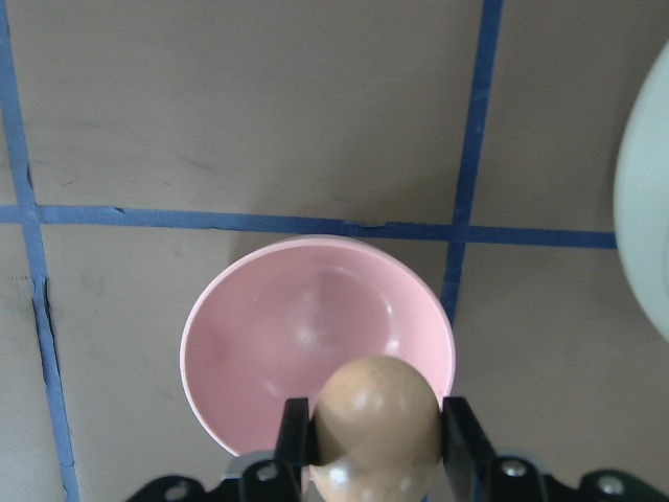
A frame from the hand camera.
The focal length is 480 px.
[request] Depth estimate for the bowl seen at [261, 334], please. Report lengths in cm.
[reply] 27.8
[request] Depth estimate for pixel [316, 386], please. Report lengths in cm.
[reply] 28.5
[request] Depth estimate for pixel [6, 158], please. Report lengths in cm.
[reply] 25.3
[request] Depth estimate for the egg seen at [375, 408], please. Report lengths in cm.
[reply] 14.1
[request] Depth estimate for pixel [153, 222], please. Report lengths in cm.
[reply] 26.6
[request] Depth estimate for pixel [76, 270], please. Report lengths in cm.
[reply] 27.4
